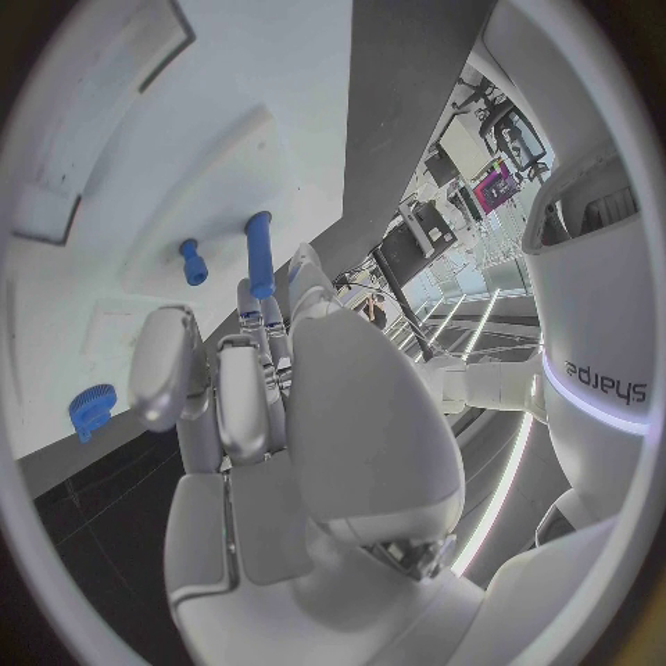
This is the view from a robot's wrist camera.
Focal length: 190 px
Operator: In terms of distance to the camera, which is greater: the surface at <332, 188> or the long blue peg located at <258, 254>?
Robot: the surface at <332, 188>
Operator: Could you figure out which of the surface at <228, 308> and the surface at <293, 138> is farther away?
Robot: the surface at <228, 308>
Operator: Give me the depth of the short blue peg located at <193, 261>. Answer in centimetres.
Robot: 9 centimetres
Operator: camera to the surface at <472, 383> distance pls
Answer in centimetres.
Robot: 37 centimetres
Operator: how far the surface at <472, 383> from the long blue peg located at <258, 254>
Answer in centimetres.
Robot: 49 centimetres
